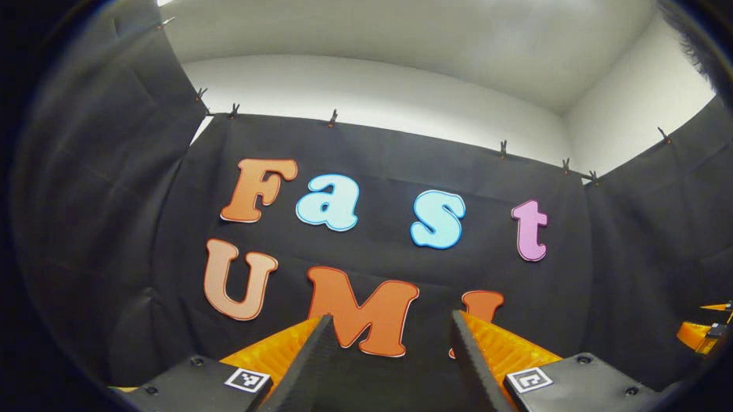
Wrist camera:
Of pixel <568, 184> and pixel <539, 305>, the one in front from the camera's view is pixel <539, 305>.
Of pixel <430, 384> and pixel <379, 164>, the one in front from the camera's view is pixel <430, 384>.
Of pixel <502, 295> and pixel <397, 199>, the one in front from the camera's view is pixel <502, 295>.
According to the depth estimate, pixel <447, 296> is 0.573 m from the camera.
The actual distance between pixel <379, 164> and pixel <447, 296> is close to 0.504 m.
